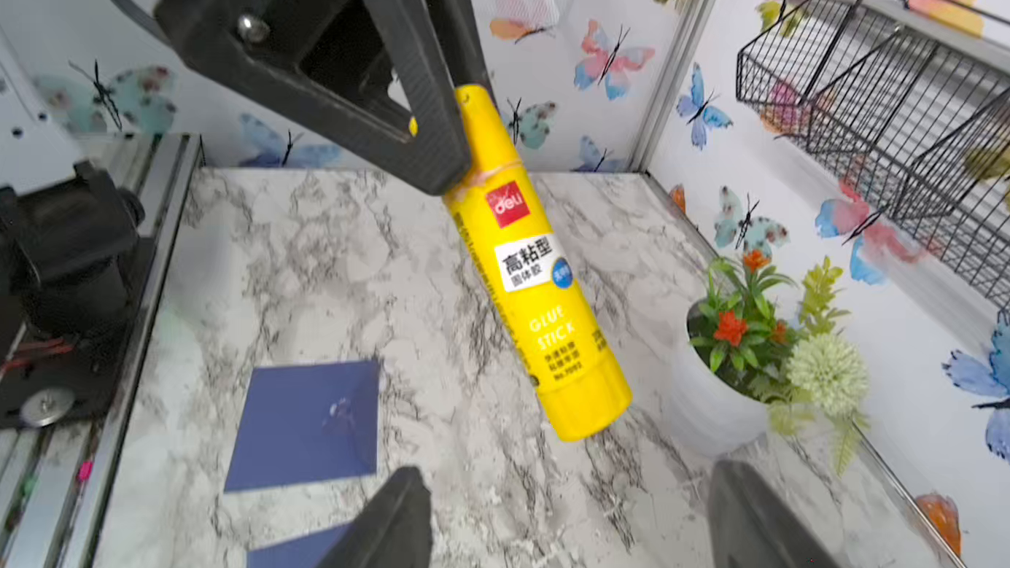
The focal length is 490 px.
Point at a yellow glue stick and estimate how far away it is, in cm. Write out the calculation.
Position in the image: (494, 205)
Edge pixels: (472, 159), (601, 430)
Span in pixels = √((601 - 472)² + (430 - 159)²) = 300 px
Physical span ≈ 6.8 cm
Depth = focal length · physical span / span in pixels = 490 · 6.8 / 300 = 11.1 cm
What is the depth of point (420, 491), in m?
0.096
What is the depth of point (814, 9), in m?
0.657
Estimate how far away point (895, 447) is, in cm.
58.0
